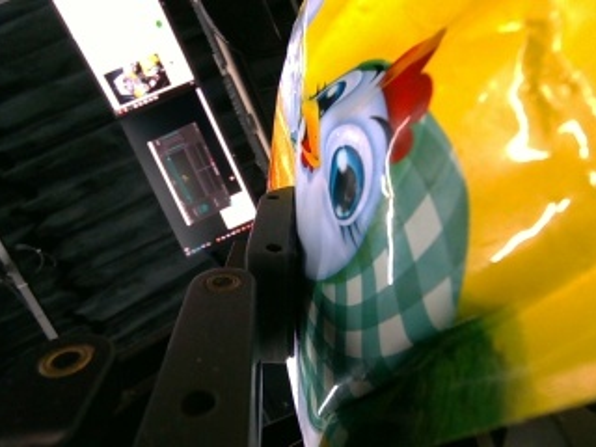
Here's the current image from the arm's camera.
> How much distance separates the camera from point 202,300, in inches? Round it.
3 inches, roughly.
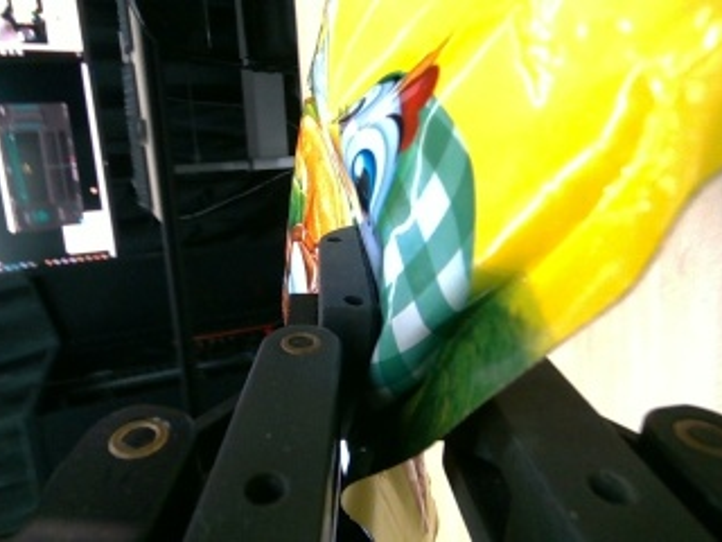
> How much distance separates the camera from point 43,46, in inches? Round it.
66 inches, roughly.
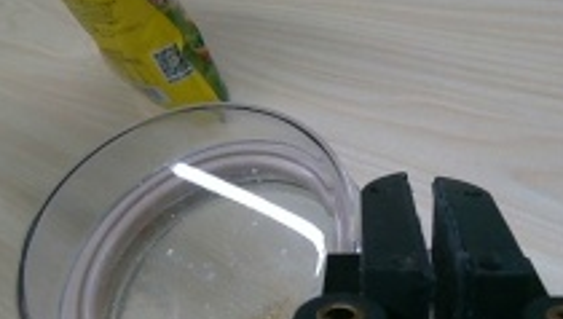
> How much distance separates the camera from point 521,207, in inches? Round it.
9 inches, roughly.
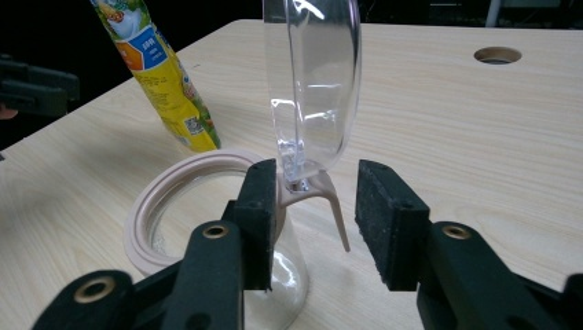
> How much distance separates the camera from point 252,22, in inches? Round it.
26 inches, roughly.
